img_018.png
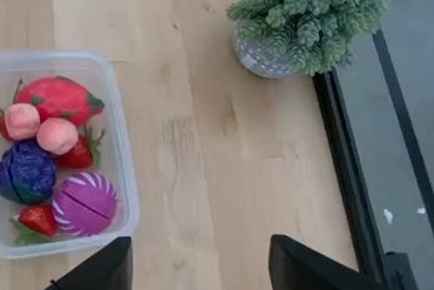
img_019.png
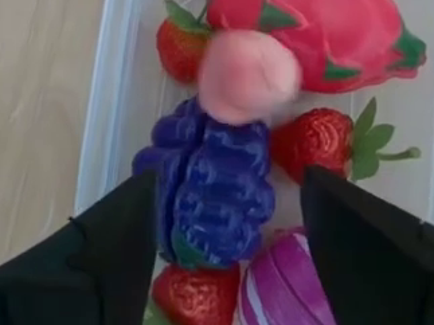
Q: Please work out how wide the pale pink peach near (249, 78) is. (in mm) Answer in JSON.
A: {"result_mm": 31}
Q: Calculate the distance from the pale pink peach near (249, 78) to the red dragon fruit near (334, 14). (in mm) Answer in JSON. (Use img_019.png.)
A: {"result_mm": 36}
